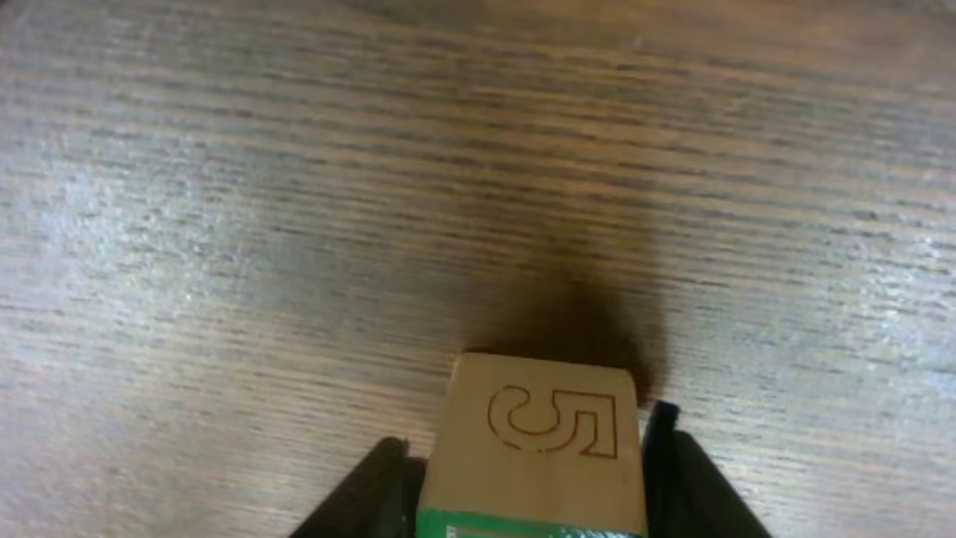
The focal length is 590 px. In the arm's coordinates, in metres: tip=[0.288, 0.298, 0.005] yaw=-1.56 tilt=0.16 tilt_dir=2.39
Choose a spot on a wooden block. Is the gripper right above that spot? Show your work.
Wooden block: pixel (532, 508)
Going straight down, the gripper lands at: (496, 471)
Offset right in the image ≈ 0.006 m
Offset up in the image ≈ 0.012 m (measured parallel to the ground, though from here the point appears below the landing spot)
Image right, in the arm's axes = (cos(yaw), sin(yaw)) = (cos(-1.56), sin(-1.56)) = (0.011, -1.000)
Image up, in the arm's axes = (-sin(yaw), cos(yaw)) = (1.000, 0.011)
Move = offset right × image right + offset up × image up = 0.006 × (0.011, -1.000) + 0.012 × (1.000, 0.011) = (0.012, -0.006) m
New position = tip + move = (0.288, 0.298) + (0.012, -0.006) = (0.300, 0.292) m
Length of the move = √(0.012² + (-0.006)²) = 0.013 m
Lined up (within 0.02 m)? 0.013 < 0.02, so yes
